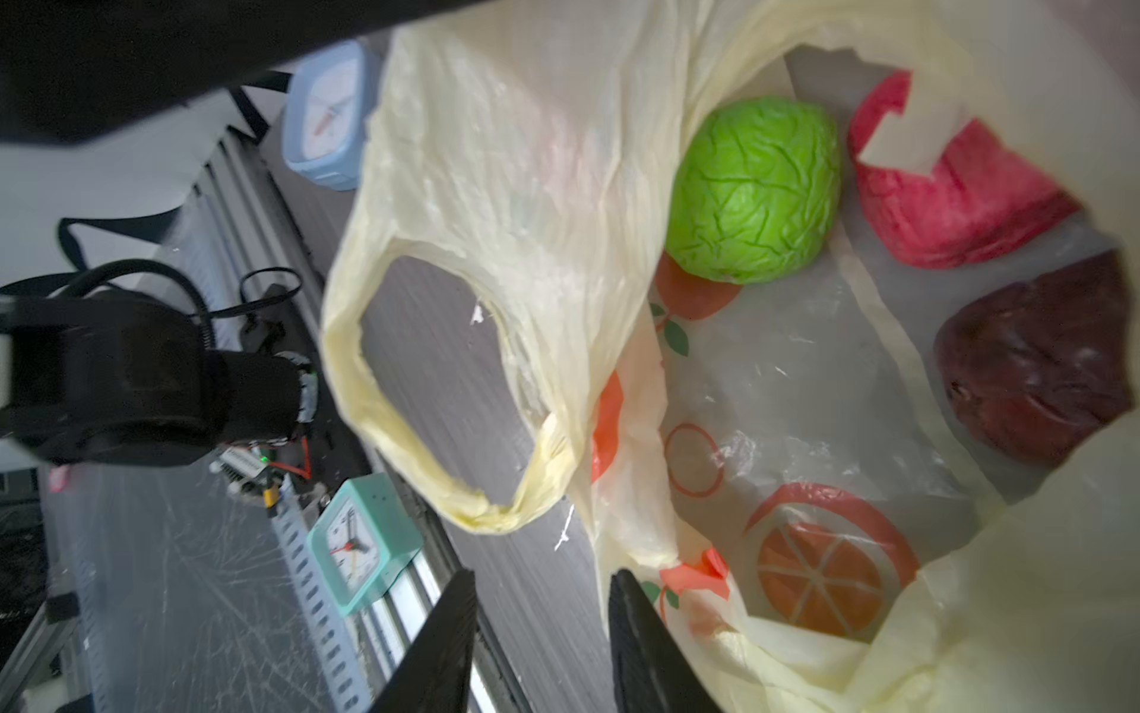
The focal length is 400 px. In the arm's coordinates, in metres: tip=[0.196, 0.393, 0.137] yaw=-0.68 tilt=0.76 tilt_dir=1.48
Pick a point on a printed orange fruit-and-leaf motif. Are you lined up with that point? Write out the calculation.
Printed orange fruit-and-leaf motif: at (698, 303)
Going straight down, the gripper lands at: (666, 502)
Error right in the image ≈ 0.019 m
Error up in the image ≈ 0.093 m
Image right, in the arm's axes = (cos(yaw), sin(yaw)) = (cos(-0.68), sin(-0.68)) = (0.778, -0.629)
Image up, in the arm's axes = (-sin(yaw), cos(yaw)) = (0.629, 0.778)
Move = error right × image right + error up × image up = 0.019 × (0.778, -0.629) + 0.093 × (0.629, 0.778) = (0.073, 0.060) m
Goal = tip + move = (0.196, 0.393) + (0.073, 0.060) = (0.269, 0.453) m
Length of the move = √(0.073² + 0.060²) = 0.094 m
Lined up (within 0.02 m)? 0.094 ≥ 0.02, so no
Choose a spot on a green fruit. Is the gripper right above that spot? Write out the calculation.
Green fruit: at (757, 182)
Going straight down, the gripper lands at: (666, 502)
Error right in the image ≈ 0.048 m
Error up in the image ≈ 0.114 m
Image right, in the arm's axes = (cos(yaw), sin(yaw)) = (cos(-0.68), sin(-0.68)) = (0.778, -0.629)
Image up, in the arm's axes = (-sin(yaw), cos(yaw)) = (0.629, 0.778)
Move = error right × image right + error up × image up = 0.048 × (0.778, -0.629) + 0.114 × (0.629, 0.778) = (0.109, 0.059) m
Goal = tip + move = (0.196, 0.393) + (0.109, 0.059) = (0.305, 0.452) m
Length of the move = √(0.109² + 0.059²) = 0.124 m
Lined up (within 0.02 m)? 0.124 ≥ 0.02, so no
